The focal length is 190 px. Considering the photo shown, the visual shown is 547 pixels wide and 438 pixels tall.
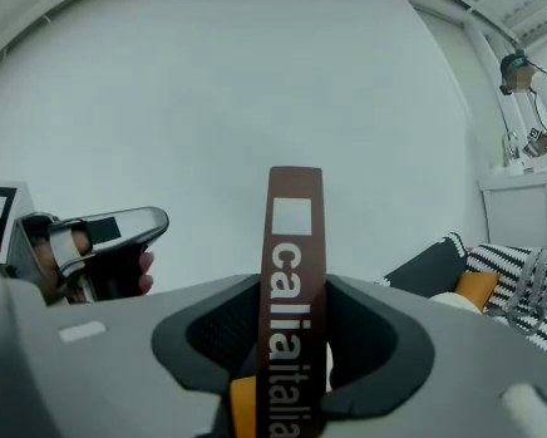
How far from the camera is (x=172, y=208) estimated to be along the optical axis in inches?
25.82

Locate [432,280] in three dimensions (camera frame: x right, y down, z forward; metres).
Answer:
(0.671, 0.299, 0.672)

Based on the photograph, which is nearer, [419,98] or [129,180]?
[129,180]

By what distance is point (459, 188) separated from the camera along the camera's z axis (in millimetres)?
779

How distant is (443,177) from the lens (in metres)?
0.76

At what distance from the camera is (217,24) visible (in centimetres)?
60.8

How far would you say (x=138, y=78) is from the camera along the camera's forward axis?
0.60m

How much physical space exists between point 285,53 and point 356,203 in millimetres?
732

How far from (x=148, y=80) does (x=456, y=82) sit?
1837 mm

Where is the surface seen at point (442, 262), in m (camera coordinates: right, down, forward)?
(0.756, 0.237, 0.693)

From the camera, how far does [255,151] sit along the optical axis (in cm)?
67.1

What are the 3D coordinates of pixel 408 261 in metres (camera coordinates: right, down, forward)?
(0.600, 0.217, 0.754)

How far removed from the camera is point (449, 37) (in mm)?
943

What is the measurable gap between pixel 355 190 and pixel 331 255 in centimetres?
27.5

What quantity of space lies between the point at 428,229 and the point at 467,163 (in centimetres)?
55.2

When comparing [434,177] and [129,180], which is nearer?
[129,180]

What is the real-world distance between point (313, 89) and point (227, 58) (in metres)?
0.39

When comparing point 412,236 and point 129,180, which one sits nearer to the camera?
point 129,180

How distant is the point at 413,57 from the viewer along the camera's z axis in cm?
70.8

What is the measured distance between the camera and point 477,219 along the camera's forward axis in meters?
0.81

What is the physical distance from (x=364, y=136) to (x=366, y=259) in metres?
0.52
